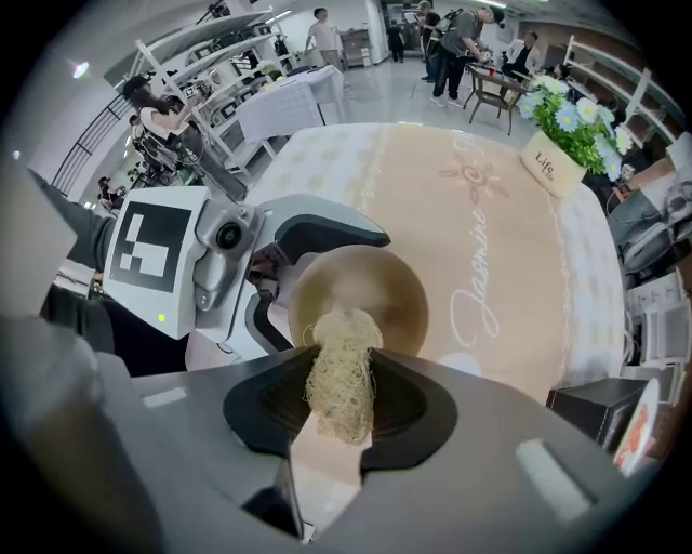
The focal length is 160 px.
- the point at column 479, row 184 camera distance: 19 centimeters.
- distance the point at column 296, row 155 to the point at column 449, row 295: 37 centimeters.
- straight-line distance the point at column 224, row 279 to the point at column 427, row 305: 15 centimeters.
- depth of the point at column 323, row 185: 25 centimeters.
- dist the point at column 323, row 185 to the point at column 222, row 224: 20 centimeters.
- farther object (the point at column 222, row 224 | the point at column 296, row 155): The point at column 296, row 155.
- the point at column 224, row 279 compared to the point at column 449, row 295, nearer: The point at column 224, row 279.
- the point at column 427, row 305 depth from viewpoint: 12 centimeters.
